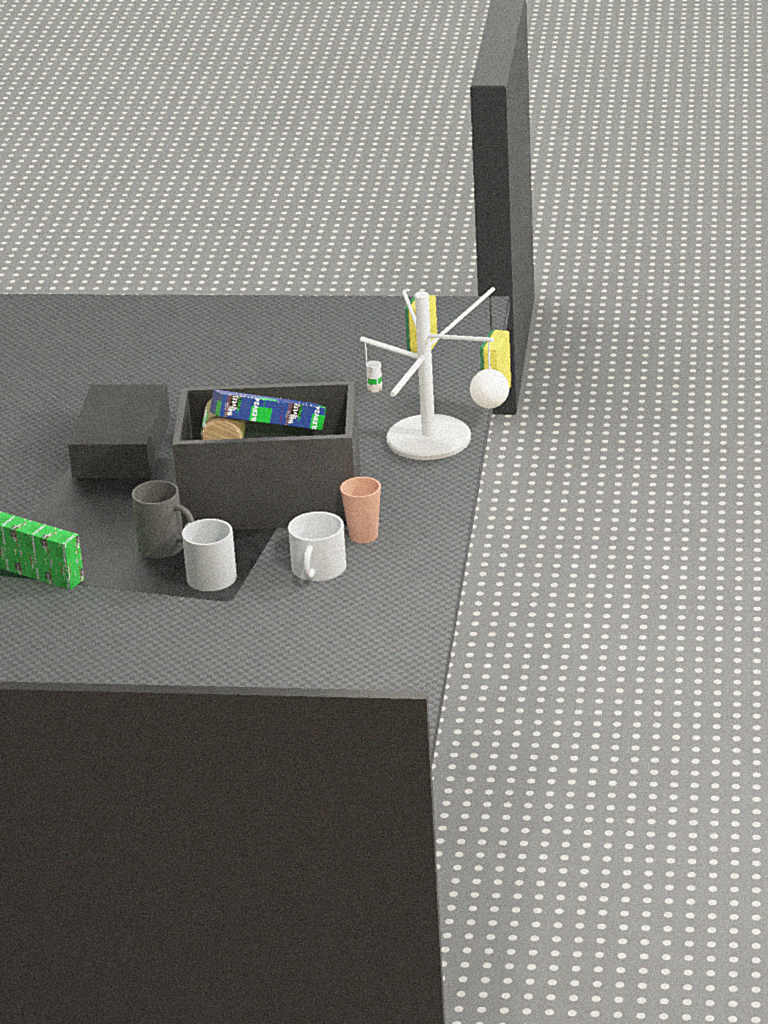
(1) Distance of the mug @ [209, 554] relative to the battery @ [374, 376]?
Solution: approximately 0.54 m
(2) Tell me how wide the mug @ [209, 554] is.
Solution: approximately 0.08 m
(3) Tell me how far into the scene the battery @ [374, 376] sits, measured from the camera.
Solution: approximately 4.91 m
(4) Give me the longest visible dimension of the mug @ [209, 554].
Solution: approximately 0.12 m
